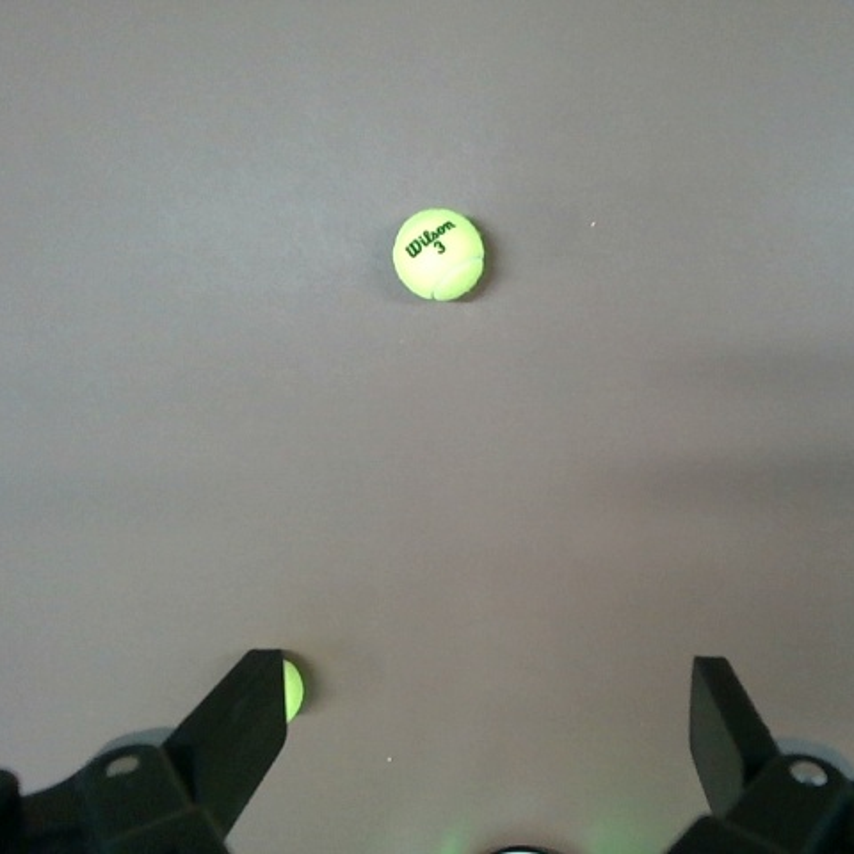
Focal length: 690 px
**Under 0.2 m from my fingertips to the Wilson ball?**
no

